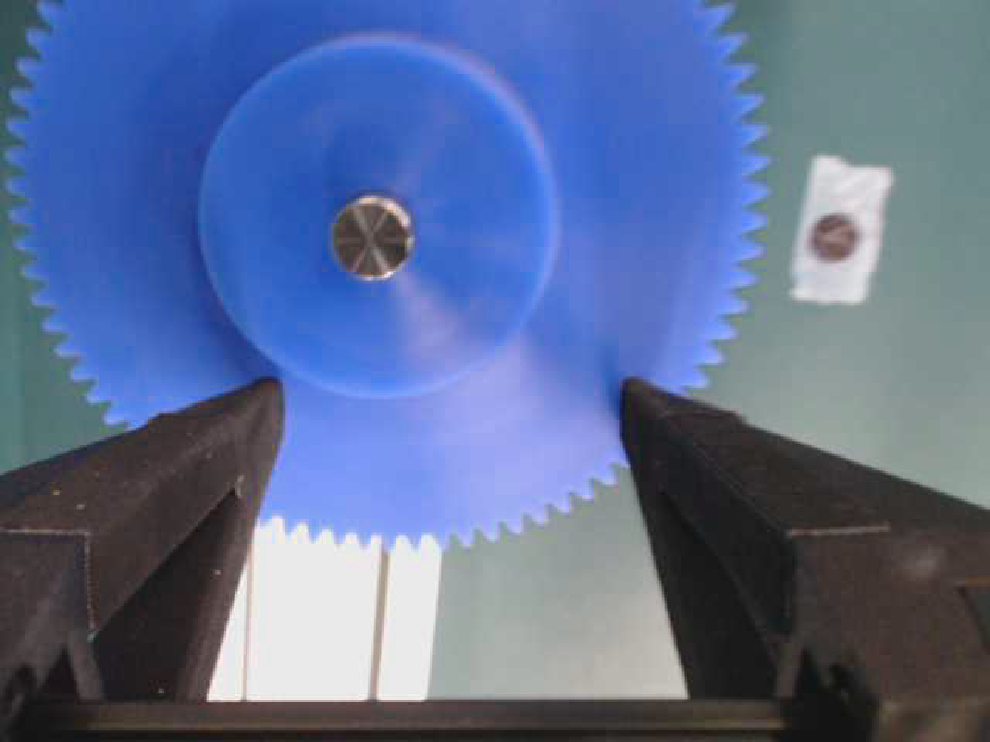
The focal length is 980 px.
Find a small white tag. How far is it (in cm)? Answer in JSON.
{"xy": [840, 232], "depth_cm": 23.7}
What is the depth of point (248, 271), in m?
0.171
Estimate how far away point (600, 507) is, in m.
0.256
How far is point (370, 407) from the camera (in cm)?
18.5
